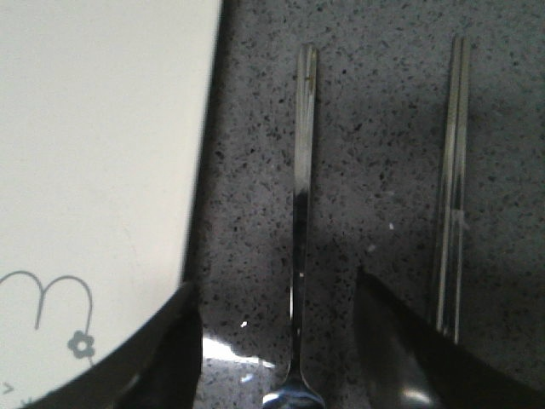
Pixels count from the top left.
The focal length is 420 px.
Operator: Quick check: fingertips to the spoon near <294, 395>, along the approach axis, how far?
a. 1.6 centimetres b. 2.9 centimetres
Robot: b.
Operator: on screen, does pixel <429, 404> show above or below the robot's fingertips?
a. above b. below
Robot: b.
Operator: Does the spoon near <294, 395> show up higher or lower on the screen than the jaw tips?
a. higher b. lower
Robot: b.
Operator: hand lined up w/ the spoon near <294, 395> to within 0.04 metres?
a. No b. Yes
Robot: a.
